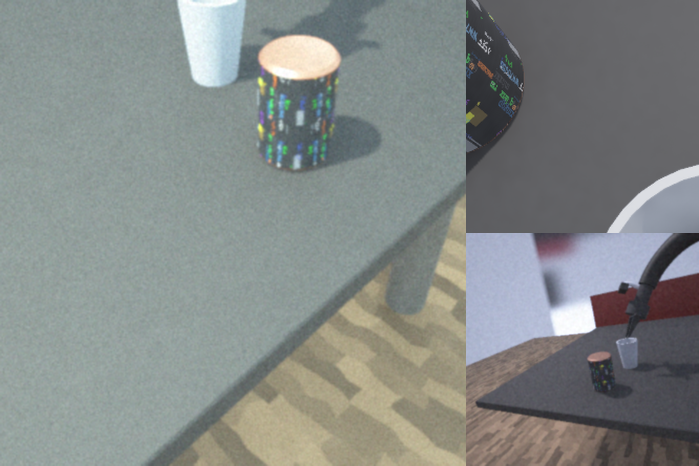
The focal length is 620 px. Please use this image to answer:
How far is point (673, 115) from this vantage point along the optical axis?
294 millimetres

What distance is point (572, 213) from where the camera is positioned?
29.1 cm

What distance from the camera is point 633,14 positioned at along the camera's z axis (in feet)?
1.042

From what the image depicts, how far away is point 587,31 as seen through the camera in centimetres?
32.1

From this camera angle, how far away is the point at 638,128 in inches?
11.68

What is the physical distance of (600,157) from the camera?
0.973ft

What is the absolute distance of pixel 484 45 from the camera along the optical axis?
10.53 inches
